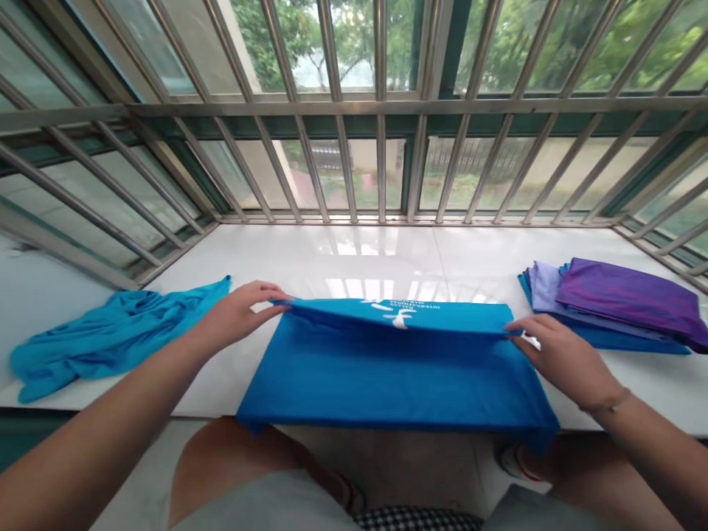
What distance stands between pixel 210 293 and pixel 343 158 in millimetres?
573

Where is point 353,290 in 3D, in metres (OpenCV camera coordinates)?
(0.005, 0.182, 1.294)

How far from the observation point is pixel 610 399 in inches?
9.61

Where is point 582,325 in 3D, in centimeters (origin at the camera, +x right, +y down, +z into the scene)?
(47.7, 16.7, 42.9)

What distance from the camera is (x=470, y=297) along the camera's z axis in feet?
3.35

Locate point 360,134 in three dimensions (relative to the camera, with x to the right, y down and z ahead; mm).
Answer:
(19, -466, 598)

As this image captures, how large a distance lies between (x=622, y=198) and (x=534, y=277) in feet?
1.93

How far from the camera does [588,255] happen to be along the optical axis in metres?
0.74

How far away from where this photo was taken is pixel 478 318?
1.429ft

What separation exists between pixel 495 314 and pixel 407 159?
2.005 feet

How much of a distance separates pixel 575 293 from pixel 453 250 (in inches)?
18.91

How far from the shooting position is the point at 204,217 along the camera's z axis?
91.7cm

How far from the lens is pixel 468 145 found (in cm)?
67.4

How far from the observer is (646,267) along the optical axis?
1.886ft

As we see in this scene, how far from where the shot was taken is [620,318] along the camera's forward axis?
0.37 m

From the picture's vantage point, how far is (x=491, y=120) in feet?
1.68
